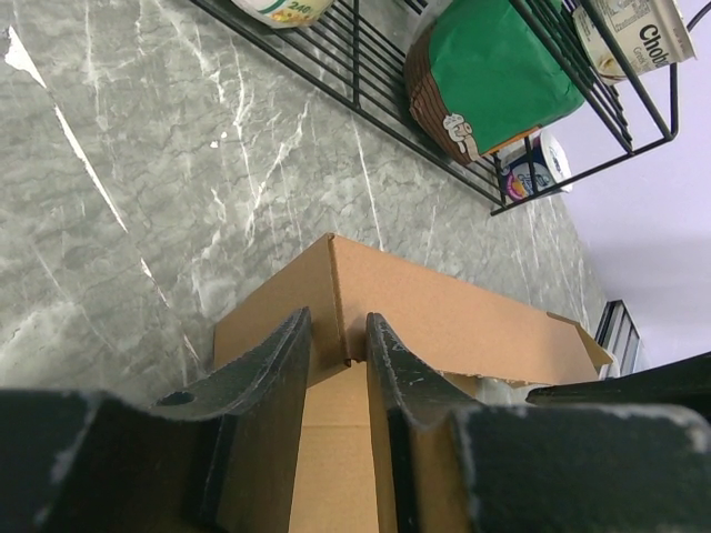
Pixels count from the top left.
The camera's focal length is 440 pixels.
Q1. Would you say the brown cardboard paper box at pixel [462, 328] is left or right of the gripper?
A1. Right for the brown cardboard paper box at pixel [462, 328].

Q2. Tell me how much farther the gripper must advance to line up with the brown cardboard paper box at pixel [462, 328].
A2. 0.024 meters or so.

